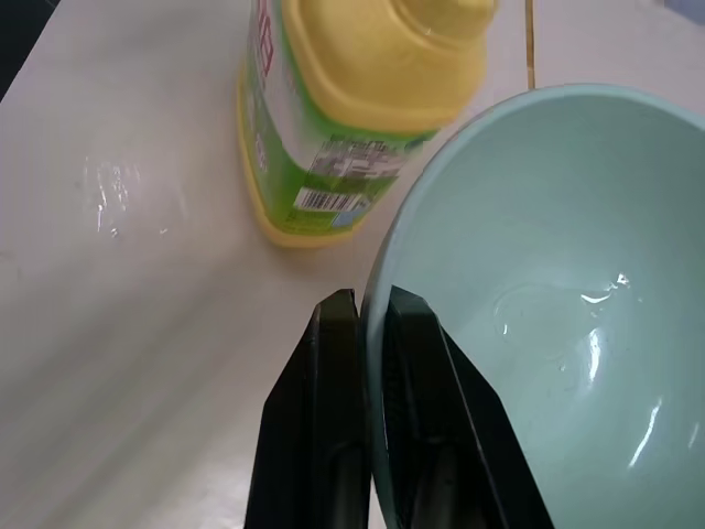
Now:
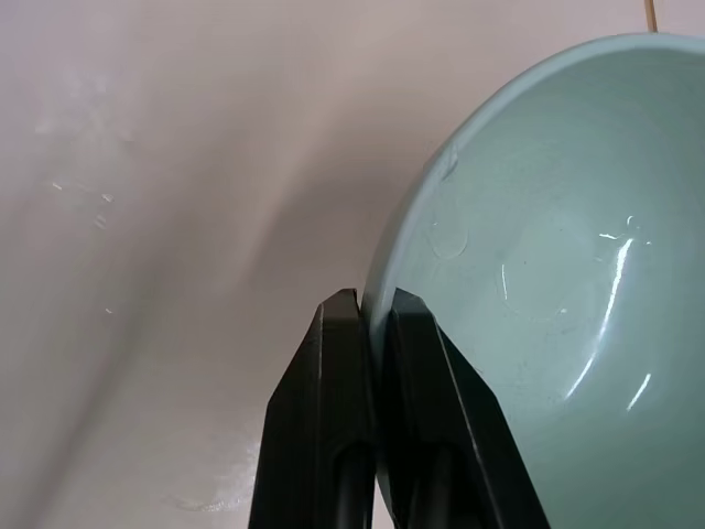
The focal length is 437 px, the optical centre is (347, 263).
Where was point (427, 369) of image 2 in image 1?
on the gripper
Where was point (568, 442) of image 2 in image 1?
out of view
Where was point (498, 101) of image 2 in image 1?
moved
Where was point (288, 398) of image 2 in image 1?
on the gripper
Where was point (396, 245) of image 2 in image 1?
moved
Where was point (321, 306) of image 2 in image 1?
on the gripper
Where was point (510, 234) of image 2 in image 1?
out of view
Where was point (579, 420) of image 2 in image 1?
out of view
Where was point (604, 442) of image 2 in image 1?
out of view
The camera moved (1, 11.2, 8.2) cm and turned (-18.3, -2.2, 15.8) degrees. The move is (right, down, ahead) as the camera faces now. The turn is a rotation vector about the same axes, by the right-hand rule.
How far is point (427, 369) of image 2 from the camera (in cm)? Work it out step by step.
In image 1: it moves with the camera, so can't triangulate
Depth ≈ 6.6 cm
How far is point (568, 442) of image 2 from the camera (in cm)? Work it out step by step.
In image 1: out of view, so can't triangulate
Depth ≈ 13.9 cm
